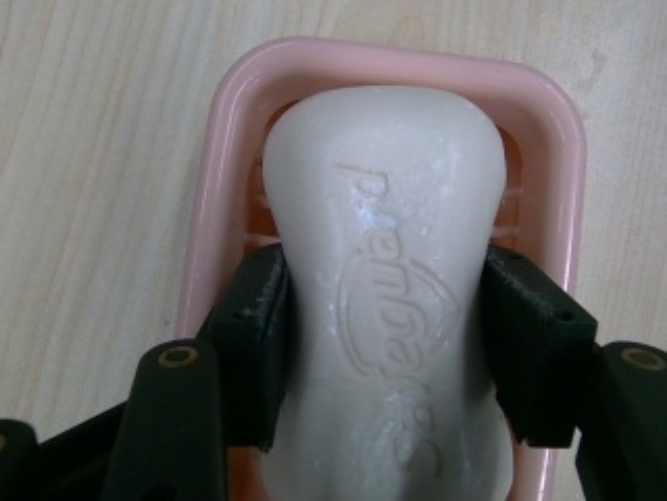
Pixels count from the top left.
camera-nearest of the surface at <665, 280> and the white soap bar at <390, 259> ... the white soap bar at <390, 259>
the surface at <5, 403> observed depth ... 13 centimeters
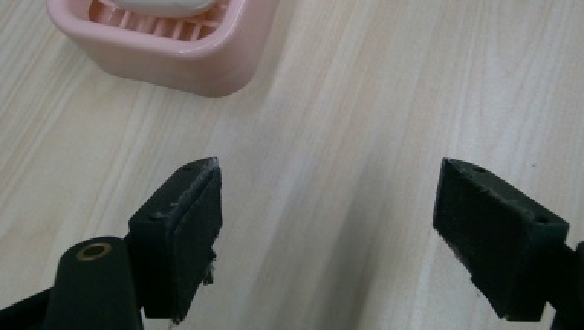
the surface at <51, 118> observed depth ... 16 centimeters
